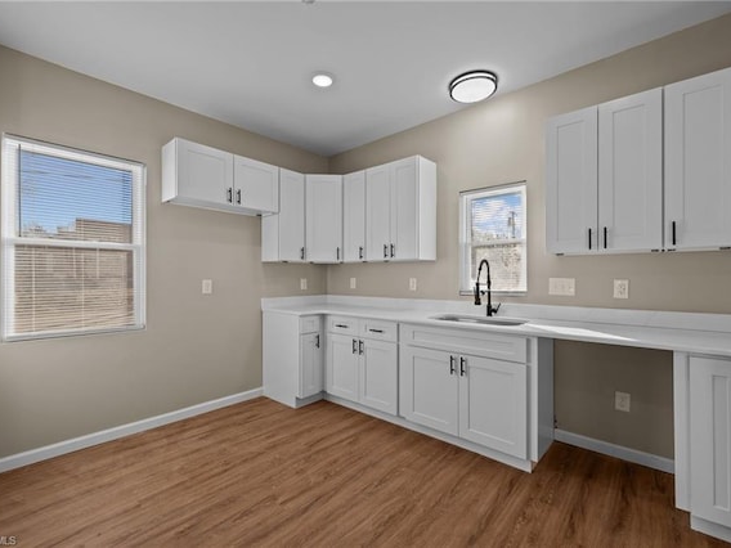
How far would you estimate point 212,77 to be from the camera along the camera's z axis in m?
2.90

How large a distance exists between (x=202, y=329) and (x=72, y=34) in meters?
2.37

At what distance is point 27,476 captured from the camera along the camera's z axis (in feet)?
7.93

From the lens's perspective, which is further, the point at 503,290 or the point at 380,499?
the point at 503,290

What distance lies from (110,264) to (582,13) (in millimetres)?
3745

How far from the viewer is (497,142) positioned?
3146 mm

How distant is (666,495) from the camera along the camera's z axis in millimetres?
2082

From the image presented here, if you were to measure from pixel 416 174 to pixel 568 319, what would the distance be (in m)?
1.76

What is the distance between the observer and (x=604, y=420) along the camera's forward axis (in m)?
2.59

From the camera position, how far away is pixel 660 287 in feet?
7.75

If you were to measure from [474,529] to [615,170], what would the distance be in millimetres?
2233

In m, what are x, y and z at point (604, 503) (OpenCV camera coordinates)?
(1.34, 1.29, 2.04)

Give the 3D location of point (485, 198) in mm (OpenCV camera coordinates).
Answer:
(1090, -681, 3305)

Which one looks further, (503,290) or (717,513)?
(503,290)

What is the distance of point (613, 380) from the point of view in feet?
8.38

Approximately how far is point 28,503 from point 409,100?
12.5ft

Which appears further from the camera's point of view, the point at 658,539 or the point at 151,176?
the point at 151,176

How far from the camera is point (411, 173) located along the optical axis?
11.2 ft

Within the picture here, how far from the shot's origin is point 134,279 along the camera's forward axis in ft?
10.2

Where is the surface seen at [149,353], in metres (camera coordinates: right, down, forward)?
(-1.83, 0.67, 3.17)

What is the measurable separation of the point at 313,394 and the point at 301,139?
108 inches
